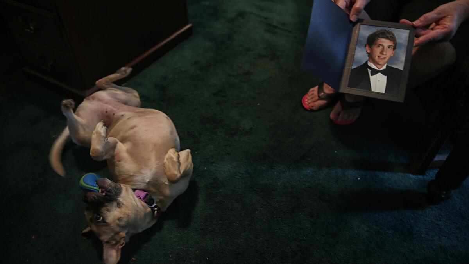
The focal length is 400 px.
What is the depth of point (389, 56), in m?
1.024
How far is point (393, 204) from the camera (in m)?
1.131
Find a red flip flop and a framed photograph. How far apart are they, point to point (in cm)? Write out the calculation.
Red flip flop: at (319, 96), depth ≈ 138.5 cm
Framed photograph: at (378, 60), depth ≈ 103.1 cm
Gap in the image plane ≈ 9.8 cm
Depth gap = 138.5 - 103.1 = 35.4 cm
Straight-line distance = √(gap in the image plane² + depth gap²) = √(9.8² + 35.4²) = 36.7 cm
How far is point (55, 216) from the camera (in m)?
1.072
